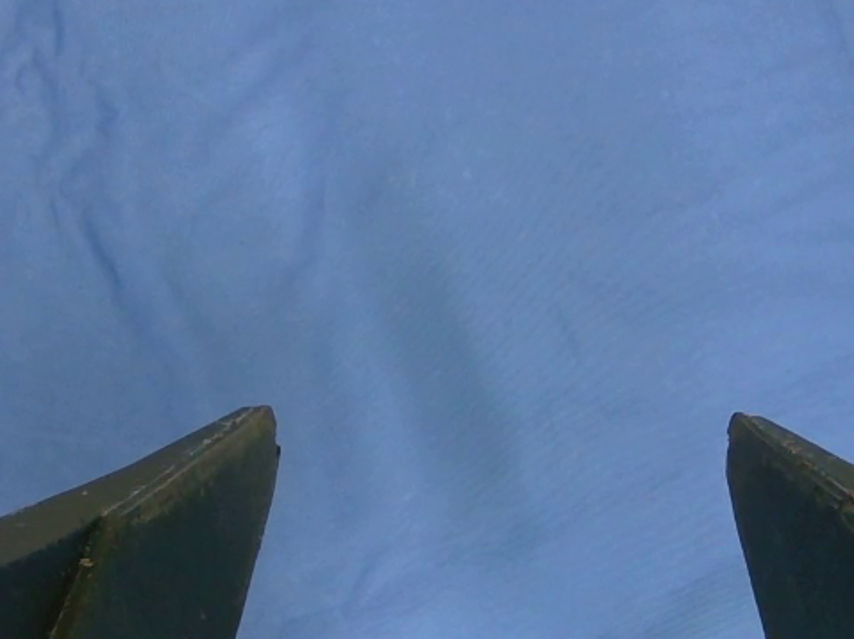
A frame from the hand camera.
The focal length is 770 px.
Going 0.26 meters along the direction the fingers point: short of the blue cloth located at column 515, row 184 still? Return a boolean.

False

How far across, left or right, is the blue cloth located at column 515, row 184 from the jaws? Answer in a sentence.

That's 0.004 meters right.

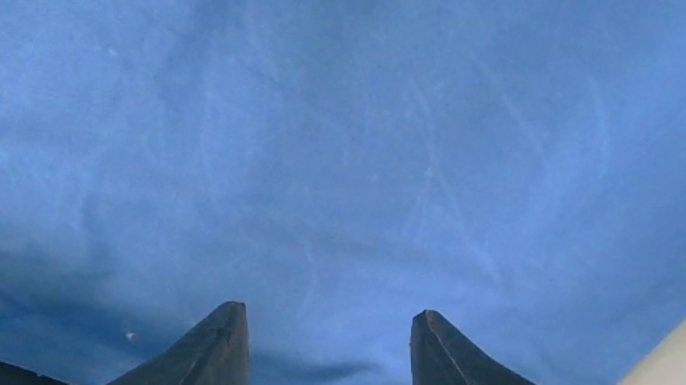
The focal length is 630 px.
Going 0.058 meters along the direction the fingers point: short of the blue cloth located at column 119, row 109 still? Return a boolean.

True

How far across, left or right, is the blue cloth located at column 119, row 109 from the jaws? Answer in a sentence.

That's 0.077 meters left.

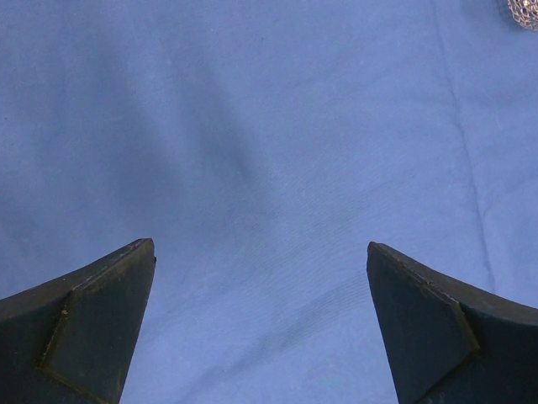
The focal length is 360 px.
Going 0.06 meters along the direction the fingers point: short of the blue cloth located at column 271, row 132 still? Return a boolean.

True

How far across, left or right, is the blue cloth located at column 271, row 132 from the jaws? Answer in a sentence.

That's 0.007 meters right.

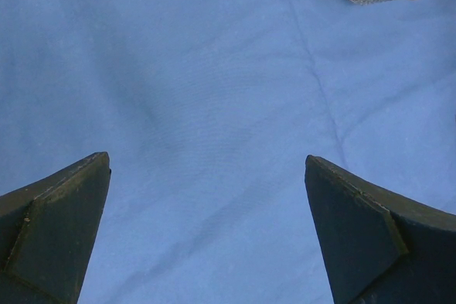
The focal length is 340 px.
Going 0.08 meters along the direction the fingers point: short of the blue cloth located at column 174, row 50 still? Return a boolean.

True

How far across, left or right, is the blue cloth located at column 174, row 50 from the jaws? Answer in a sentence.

That's 0.029 meters left.

